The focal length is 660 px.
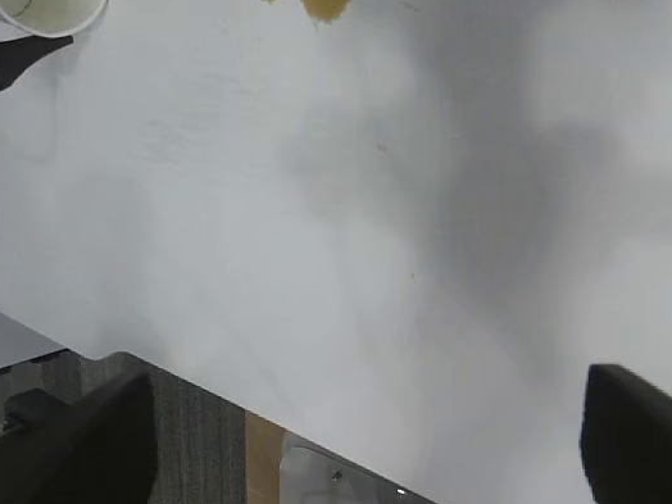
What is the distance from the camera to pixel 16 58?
45.9 centimetres

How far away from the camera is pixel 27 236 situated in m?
0.580

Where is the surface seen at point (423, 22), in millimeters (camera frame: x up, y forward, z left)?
(112, 319, -43)

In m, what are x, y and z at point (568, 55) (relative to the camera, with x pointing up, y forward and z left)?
(0.084, 0.280, -0.100)

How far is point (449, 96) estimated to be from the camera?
0.316 m

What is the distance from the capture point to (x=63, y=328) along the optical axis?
0.562 m

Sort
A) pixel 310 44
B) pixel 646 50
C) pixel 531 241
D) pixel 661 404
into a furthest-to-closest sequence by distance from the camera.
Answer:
1. pixel 310 44
2. pixel 531 241
3. pixel 646 50
4. pixel 661 404

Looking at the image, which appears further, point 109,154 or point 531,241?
point 109,154

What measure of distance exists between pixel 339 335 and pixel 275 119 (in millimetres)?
132

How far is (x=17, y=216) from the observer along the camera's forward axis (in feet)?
1.924

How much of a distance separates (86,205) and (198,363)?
0.527 ft

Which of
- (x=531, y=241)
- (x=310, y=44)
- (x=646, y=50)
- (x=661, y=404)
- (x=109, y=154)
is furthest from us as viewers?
(x=109, y=154)

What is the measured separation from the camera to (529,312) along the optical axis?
12.07 inches

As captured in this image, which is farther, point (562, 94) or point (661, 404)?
point (562, 94)

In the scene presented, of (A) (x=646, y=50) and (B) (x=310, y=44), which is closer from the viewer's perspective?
(A) (x=646, y=50)

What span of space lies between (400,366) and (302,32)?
19.2cm

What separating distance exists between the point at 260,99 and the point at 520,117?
0.163m

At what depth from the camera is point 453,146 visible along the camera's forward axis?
1.047 feet

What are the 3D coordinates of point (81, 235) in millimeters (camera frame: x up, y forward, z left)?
(13, 529, 201)

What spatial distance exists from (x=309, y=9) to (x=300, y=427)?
24.5 centimetres

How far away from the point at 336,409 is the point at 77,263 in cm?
26.9

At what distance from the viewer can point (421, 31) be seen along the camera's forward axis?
321 millimetres

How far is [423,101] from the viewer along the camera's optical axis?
0.326 meters
